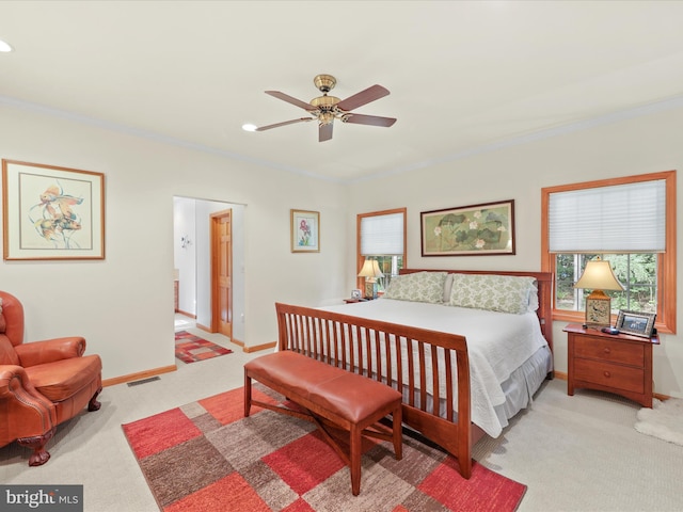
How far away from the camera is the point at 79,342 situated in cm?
270

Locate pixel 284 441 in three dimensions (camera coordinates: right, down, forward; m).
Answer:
(-0.41, 1.32, 2.29)

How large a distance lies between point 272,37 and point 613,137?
3.27m

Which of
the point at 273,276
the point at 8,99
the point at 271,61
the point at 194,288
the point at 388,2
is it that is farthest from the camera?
the point at 194,288

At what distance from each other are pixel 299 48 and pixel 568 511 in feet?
10.1

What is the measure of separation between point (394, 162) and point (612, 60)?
2697 mm

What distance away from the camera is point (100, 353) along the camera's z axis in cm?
323

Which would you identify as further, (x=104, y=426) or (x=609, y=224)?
(x=609, y=224)

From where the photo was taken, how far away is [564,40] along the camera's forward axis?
2.03 m

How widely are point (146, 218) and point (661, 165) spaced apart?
5071 mm

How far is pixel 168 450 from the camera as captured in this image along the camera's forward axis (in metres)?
2.18

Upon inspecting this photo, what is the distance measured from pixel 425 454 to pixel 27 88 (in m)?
4.10

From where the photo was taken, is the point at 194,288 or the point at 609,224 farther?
the point at 194,288

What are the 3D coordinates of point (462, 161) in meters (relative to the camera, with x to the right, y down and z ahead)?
(1.59, -1.24, 4.21)

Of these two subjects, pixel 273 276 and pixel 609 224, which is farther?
pixel 273 276

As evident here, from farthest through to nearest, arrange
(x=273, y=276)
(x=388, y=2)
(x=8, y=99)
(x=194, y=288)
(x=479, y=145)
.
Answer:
(x=194, y=288) > (x=273, y=276) > (x=479, y=145) > (x=8, y=99) > (x=388, y=2)

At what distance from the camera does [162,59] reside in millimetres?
2219

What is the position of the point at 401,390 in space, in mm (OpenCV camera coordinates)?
(420, 940, 2238)

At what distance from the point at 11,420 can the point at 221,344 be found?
2.91 metres

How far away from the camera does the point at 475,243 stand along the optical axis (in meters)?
4.07

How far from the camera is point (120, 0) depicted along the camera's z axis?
172 cm

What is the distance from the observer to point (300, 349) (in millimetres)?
3045

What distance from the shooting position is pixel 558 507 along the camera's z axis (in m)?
1.68
